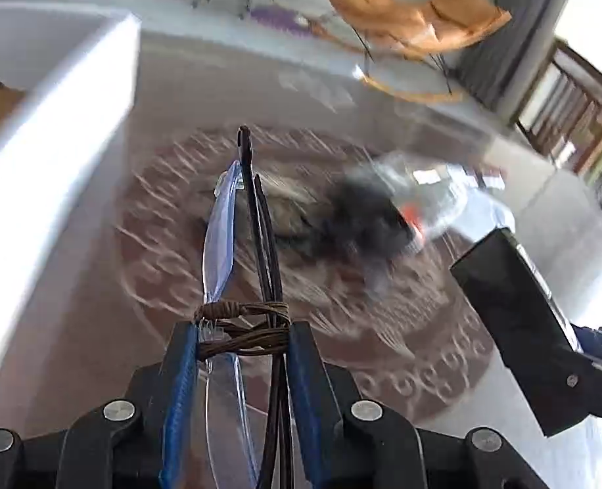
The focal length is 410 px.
Question: How far is point column 263, row 381 to the white container near column 18, row 197 (mm)? No need to be exact.
Answer: Approx. 167 millimeters.

Question: What depth does the camera see the white container near column 18, row 197 at (mm)? No need to be exact.
Answer: Approx. 166 millimeters.

Question: Could you check which is nearer to the camera, point column 127, row 479 or point column 96, row 347?
Answer: Point column 127, row 479.

Question: In the actual world, point column 449, row 120 is how far from point column 127, row 479 (mm)? No need to be exact.
Answer: Approx. 637 millimeters.

